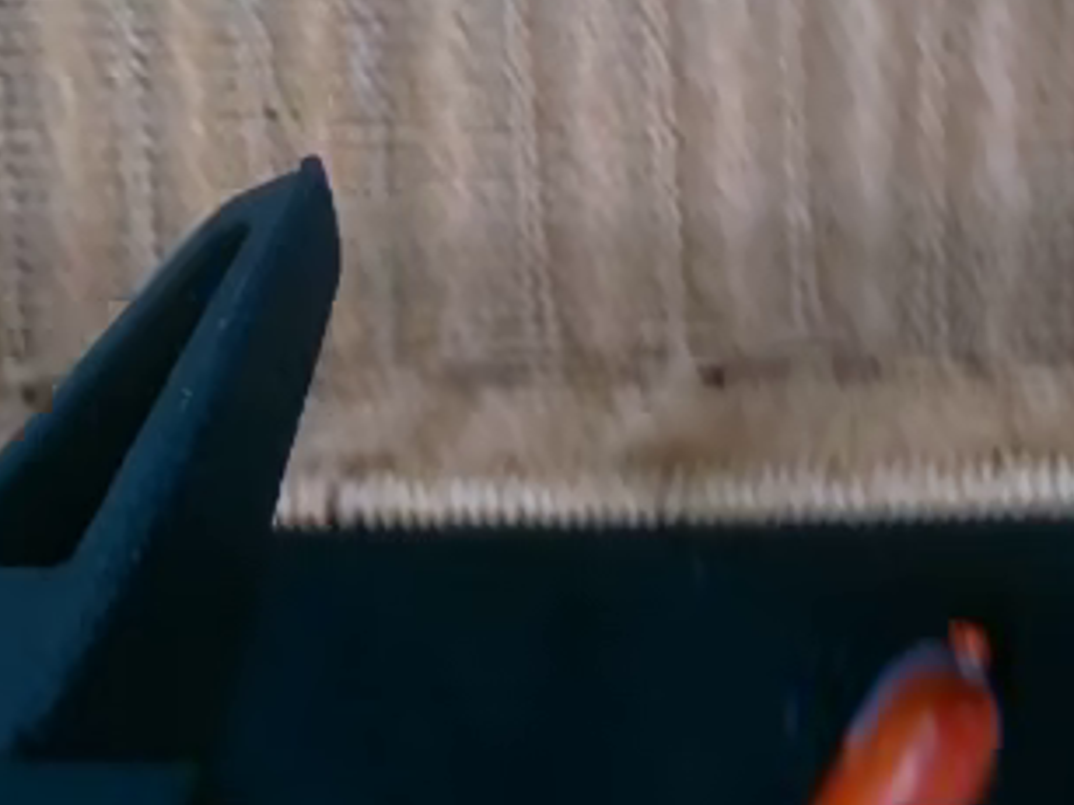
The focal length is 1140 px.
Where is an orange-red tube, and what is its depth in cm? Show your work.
Position in the image: (904, 785)
Edges: (848, 733), (978, 801)
Apparent size = √((978 - 848)² + (801 - 733)²) = 147 px
Actual size ≈ 2.9 cm
Distance = focal length · actual size / apparent size = 1140 · 2.9 / 147 = 22.5 cm
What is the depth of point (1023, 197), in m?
0.235
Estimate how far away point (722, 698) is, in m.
0.250
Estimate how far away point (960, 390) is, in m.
0.224
